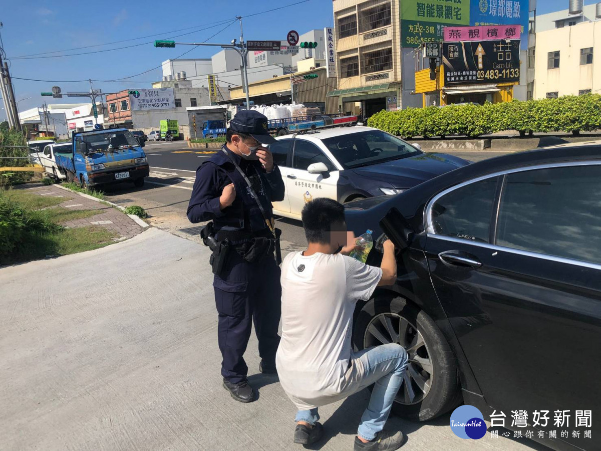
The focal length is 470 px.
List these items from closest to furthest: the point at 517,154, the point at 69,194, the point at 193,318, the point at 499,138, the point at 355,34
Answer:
1. the point at 517,154
2. the point at 193,318
3. the point at 69,194
4. the point at 499,138
5. the point at 355,34

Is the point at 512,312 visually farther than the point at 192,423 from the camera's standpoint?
No

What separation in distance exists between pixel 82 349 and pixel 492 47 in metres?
32.8

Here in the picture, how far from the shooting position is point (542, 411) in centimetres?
219

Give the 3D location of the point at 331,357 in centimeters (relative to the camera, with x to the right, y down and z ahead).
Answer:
(16, 66, 236)

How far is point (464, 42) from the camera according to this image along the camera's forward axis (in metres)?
30.3

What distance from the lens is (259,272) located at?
3254 mm

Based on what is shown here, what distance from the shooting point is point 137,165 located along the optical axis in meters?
14.5

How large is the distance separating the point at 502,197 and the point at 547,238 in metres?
0.32

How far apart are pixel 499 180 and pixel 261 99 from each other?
189 feet

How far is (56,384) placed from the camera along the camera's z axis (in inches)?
146

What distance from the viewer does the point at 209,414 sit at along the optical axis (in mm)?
3174

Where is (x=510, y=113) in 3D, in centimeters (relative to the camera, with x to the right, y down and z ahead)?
(754, -403, 1686)

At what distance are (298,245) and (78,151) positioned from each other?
34.6 ft

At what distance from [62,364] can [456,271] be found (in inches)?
133

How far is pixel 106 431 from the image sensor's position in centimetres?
309

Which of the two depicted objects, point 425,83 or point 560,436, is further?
point 425,83

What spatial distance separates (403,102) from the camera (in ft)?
133

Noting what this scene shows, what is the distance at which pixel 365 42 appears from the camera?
43219 mm

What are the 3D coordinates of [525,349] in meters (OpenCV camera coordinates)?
(1.05, 0.58, 2.20)

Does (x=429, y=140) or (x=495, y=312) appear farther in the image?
(x=429, y=140)

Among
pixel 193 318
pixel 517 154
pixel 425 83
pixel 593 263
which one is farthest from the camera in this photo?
pixel 425 83

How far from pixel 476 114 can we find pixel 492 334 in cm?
1684
